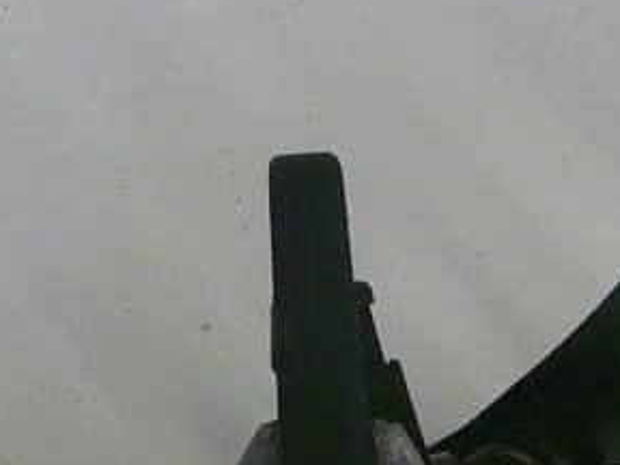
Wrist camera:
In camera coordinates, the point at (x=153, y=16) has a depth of 48.5 cm.
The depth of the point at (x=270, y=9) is 49.7 cm.
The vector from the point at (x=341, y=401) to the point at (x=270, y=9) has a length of 40.8 cm.
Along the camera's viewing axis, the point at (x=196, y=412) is 37.5 cm out.
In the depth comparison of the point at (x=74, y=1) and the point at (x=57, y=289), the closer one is the point at (x=57, y=289).
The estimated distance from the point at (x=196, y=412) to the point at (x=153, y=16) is 23.1 cm.
